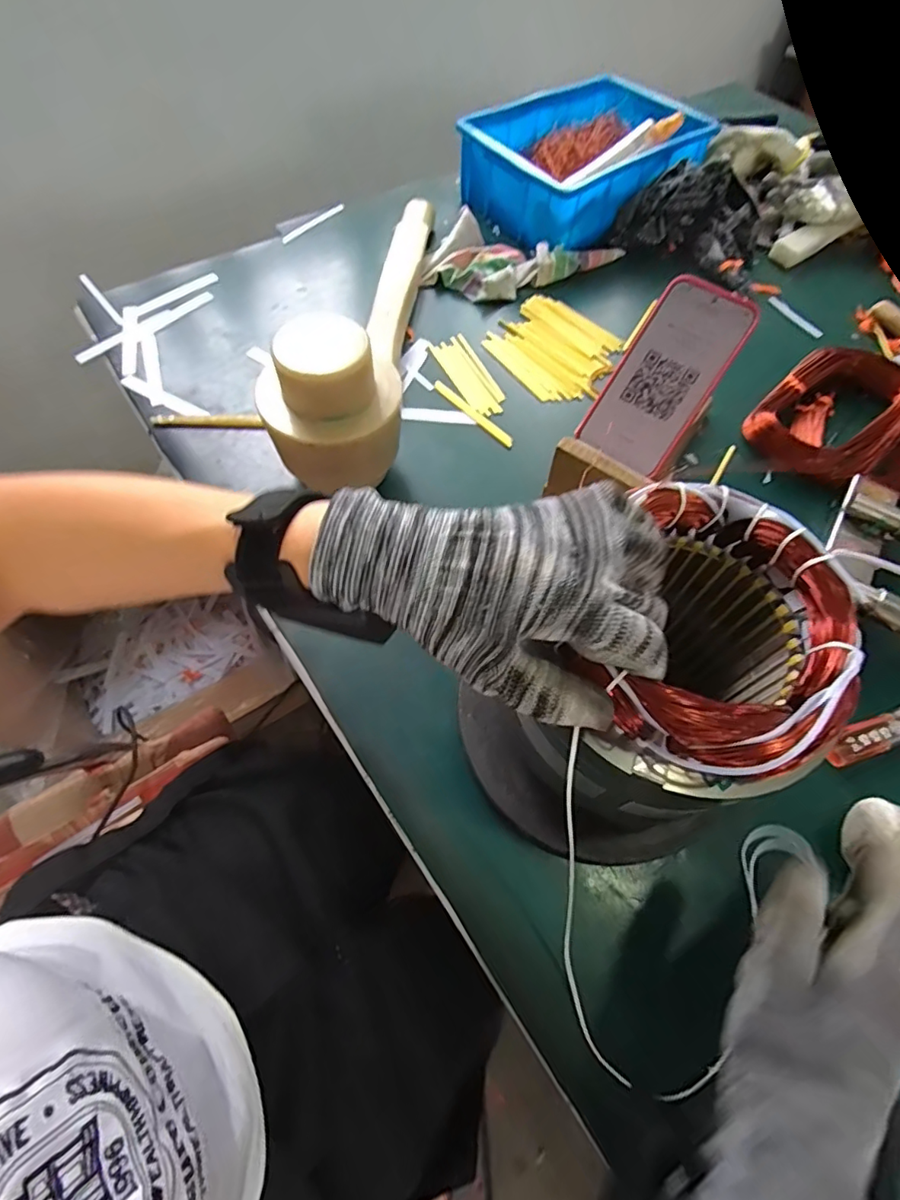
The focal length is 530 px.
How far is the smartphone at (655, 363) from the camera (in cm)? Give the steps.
Edge pixels: (722, 288), (614, 461)
Actual size across the view: about 17.8 cm
Apparent size = sqrt((722 - 614)^2 + (461 - 288)^2) = 204 px
Depth = focal length * actual size / apparent size = 530 * 17.8 / 204 = 46.2 cm
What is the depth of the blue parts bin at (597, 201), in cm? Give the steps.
Edge pixels: (460, 196), (719, 128)
Actual size across the view: about 35.9 cm
Apparent size = sqrt((719 - 460)^2 + (196 - 128)^2) = 268 px
Depth = focal length * actual size / apparent size = 530 * 35.9 / 268 = 71.0 cm
